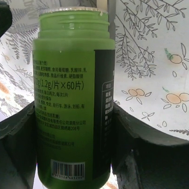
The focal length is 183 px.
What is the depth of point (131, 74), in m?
0.167
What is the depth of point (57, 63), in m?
0.090
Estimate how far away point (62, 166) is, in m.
0.097
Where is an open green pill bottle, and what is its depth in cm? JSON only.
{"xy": [71, 81], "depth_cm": 9.0}
